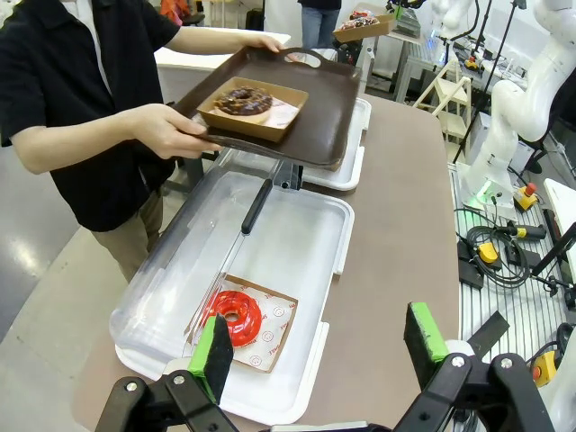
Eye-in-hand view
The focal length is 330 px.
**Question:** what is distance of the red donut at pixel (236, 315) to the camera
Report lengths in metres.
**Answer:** 0.485m from the camera.

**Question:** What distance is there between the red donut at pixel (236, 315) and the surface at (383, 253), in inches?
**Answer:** Around 12.5in, point to point.

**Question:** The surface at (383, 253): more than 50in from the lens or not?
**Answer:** no

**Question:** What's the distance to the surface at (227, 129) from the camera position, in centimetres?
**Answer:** The surface at (227, 129) sits about 51.7cm away.

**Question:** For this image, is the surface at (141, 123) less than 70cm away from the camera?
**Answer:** yes

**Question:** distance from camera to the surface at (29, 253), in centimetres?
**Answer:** Around 151.7cm.

